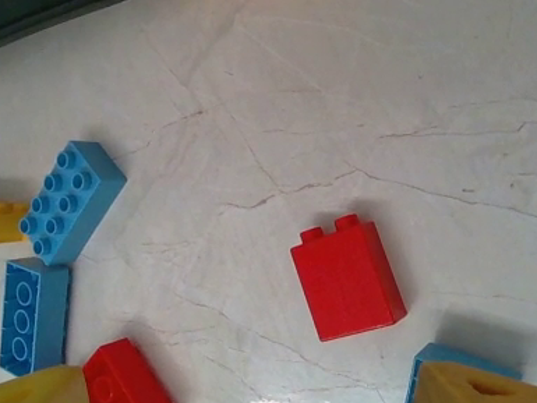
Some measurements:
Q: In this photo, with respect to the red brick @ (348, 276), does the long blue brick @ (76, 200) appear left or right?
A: left
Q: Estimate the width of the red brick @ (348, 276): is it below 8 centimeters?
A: Yes
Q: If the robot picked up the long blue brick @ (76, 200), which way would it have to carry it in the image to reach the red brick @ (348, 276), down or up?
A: down
